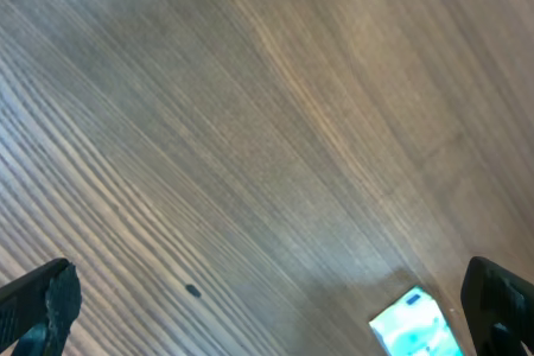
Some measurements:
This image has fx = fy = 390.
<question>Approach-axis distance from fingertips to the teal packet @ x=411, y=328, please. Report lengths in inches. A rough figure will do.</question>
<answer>6 in.</answer>
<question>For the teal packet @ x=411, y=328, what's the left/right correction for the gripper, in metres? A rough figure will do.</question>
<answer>Right by 0.11 m.</answer>
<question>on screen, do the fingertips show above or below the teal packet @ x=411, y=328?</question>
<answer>Above.</answer>
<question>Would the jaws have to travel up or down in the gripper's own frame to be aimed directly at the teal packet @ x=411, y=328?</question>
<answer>Down.</answer>
